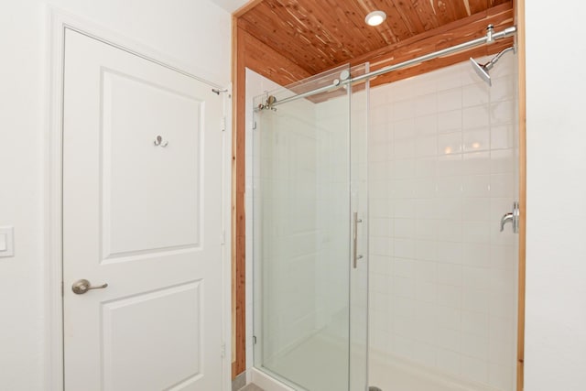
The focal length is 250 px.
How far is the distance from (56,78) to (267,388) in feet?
6.83

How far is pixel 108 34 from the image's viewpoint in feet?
3.85

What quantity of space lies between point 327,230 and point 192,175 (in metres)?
0.90

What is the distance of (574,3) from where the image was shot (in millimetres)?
745

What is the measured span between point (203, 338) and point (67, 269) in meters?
0.84

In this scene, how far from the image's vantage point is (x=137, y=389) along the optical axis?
1259mm

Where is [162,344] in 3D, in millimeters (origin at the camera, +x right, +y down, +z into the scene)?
(-702, 804, 1354)

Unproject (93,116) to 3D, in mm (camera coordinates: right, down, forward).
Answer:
(-897, -355, 1134)

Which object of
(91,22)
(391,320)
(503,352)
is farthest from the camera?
(391,320)

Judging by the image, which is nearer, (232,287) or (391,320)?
(232,287)

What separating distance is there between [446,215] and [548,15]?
1306 millimetres

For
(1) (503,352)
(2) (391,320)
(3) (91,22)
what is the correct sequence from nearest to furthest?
(3) (91,22), (1) (503,352), (2) (391,320)

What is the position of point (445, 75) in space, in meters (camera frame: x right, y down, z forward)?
(1.12, -0.88, 1.85)

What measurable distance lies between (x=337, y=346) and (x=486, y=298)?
3.43ft

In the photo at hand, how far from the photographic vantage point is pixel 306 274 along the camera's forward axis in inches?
70.2

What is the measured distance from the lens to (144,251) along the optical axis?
1301 mm

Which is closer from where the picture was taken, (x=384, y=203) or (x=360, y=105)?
(x=360, y=105)

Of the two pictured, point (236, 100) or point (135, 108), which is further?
point (236, 100)

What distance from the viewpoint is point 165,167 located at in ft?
4.52

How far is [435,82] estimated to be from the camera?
6.22 ft

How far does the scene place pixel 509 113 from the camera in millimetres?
1597

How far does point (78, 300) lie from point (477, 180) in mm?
2342

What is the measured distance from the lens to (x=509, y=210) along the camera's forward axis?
1.60m
